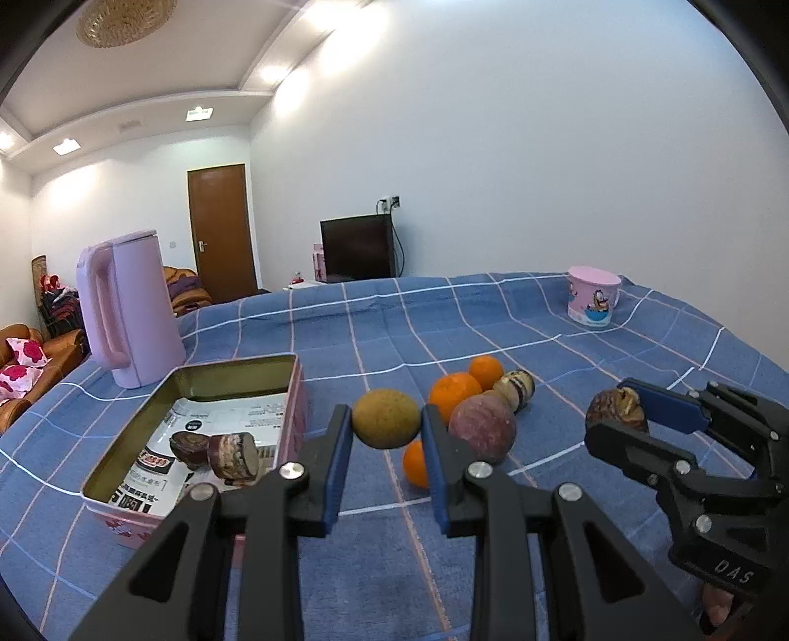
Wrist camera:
required jaw opening for the small greenish-brown round fruit seen at (384, 417) (cm): 2.6
depth reading for the purple round fruit seen at (483, 419) (cm): 18.3
